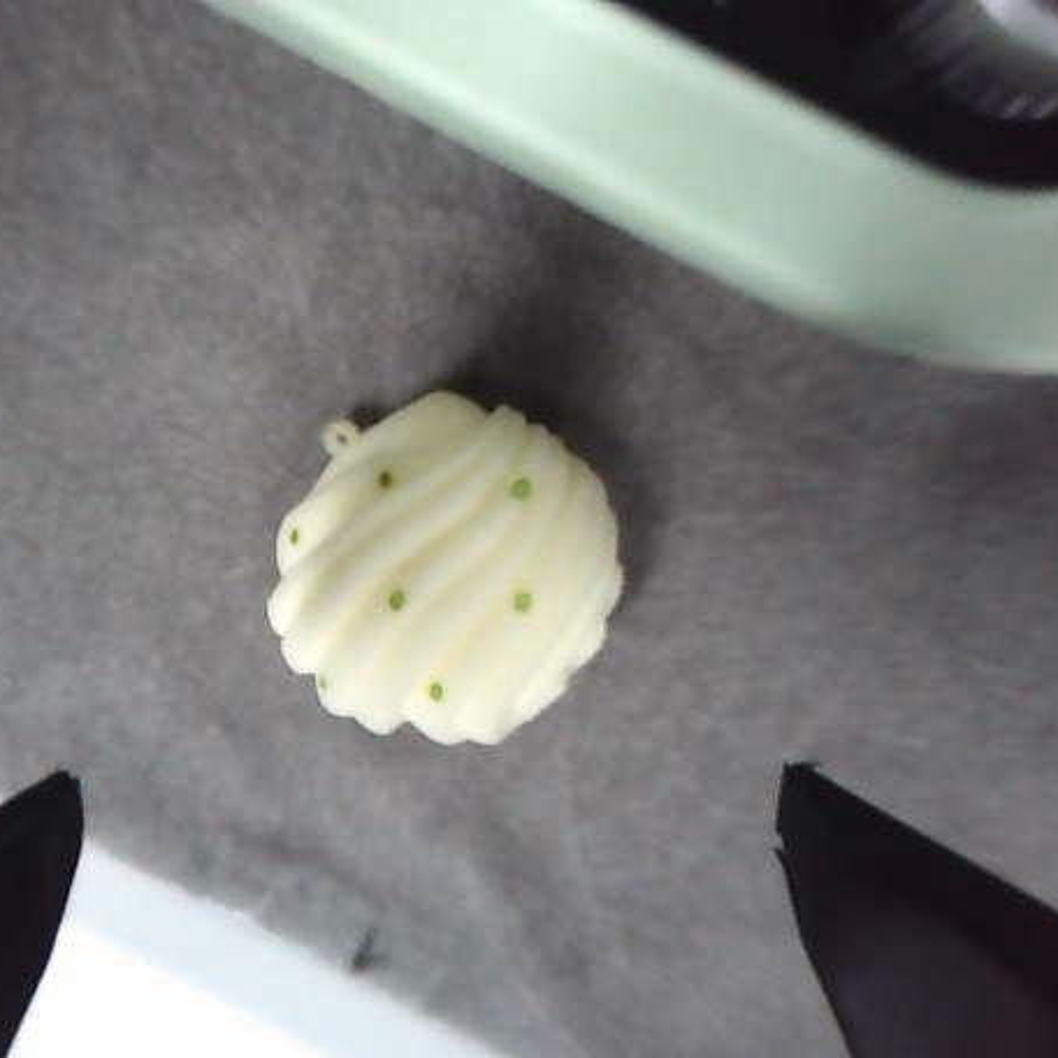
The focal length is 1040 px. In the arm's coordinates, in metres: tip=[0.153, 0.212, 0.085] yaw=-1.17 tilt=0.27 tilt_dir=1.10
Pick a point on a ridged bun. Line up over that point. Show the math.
Ridged bun: pixel (451, 564)
Spot straight below the gripper: (476, 708)
Error right in the image ≈ -0.005 m
Error up in the image ≈ 0.023 m
Image right, in the arm's axes = (cos(yaw), sin(yaw)) = (cos(-1.17), sin(-1.17)) = (0.390, -0.921)
Image up, in the arm's axes = (-sin(yaw), cos(yaw)) = (0.921, 0.390)
Move = error right * image right + error up * image up = -0.005 * (0.390, -0.921) + 0.023 * (0.921, 0.390) = (0.019, 0.014) m
Goal = tip + move = (0.153, 0.212) + (0.019, 0.014) = (0.172, 0.226) m
Distance to move = sqrt(0.019^2 + 0.014^2) = 0.024 m
Lined up before moving (within 0.02 m)? 0.024 >= 0.02, so no
